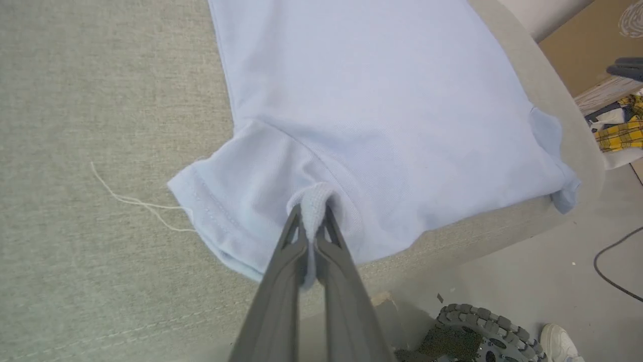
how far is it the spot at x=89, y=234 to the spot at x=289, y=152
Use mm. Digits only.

120

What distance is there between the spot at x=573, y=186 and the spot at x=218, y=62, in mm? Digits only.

414

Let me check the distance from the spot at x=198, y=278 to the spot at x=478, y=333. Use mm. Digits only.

583

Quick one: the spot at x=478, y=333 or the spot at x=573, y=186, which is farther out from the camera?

spot at x=478, y=333

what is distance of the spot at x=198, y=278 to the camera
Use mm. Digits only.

151

